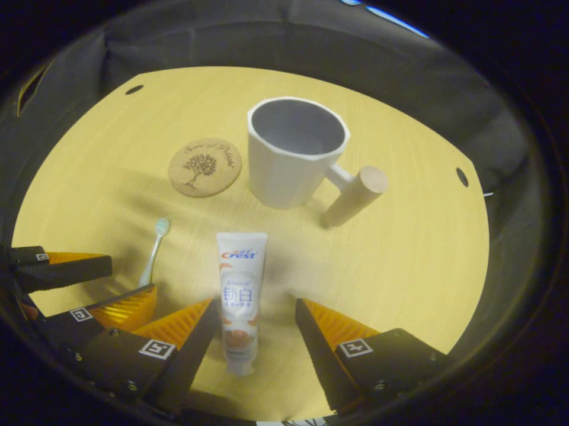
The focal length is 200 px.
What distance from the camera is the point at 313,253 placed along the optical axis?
21.3 centimetres

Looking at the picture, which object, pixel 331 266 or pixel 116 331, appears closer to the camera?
pixel 116 331

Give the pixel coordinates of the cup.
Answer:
(294,150)

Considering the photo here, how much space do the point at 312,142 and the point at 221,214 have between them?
5.28 inches

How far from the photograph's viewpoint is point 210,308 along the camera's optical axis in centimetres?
13.4

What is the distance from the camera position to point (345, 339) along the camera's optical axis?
0.281ft

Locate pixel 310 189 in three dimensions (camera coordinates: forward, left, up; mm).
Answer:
(184, -26, 26)

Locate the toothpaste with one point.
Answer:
(239, 295)

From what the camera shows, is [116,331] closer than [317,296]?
Yes

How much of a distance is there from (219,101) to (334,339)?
0.402m

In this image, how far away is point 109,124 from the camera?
24.0 cm

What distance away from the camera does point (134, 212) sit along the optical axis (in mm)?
193

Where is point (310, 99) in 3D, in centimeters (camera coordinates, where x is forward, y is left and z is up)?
(33.7, -6.5, 26.5)

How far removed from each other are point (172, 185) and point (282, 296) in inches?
7.82

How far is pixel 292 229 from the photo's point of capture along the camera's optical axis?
0.719 ft

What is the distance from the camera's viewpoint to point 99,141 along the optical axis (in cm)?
22.2

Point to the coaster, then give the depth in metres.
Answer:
(204,167), 0.228 metres

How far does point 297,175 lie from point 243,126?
0.594 feet

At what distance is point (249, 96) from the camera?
12.32 inches

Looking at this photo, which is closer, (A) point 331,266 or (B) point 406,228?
(A) point 331,266
